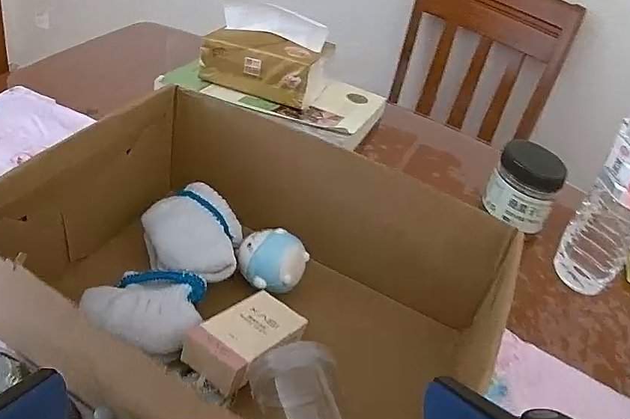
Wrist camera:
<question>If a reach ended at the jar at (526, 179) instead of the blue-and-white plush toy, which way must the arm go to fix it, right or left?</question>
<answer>left</answer>
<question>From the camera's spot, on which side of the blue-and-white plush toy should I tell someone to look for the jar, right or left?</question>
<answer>right</answer>
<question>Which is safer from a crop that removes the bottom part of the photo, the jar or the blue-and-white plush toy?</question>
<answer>the jar</answer>
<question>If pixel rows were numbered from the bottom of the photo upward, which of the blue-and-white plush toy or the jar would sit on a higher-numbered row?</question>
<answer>the jar</answer>
